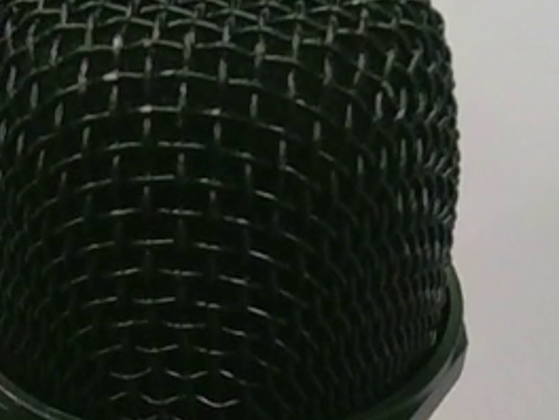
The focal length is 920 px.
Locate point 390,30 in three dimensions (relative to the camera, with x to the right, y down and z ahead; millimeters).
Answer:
(9, -15, 81)

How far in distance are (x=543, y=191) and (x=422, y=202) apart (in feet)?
2.141

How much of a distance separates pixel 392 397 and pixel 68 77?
41mm

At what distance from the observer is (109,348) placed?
0.078 m

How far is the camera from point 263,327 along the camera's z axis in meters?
0.078

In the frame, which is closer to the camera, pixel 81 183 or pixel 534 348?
pixel 81 183

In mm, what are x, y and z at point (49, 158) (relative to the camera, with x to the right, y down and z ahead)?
(-19, -4, 76)

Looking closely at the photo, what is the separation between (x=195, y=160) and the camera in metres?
0.075

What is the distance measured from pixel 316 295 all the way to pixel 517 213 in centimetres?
66.9

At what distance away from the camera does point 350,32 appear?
0.079 m

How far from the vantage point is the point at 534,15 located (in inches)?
27.21

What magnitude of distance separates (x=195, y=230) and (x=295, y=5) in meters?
0.021

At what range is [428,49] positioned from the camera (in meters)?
0.084

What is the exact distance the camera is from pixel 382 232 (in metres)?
0.080

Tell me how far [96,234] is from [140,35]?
1.7 centimetres

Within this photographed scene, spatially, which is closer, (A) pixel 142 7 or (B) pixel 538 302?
(A) pixel 142 7

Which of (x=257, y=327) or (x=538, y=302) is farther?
(x=538, y=302)

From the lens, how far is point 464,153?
737mm

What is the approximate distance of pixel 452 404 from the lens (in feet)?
2.566

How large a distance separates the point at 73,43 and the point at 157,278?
21 mm

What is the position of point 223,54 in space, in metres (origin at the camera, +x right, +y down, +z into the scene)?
(-0.005, -0.012, 0.075)
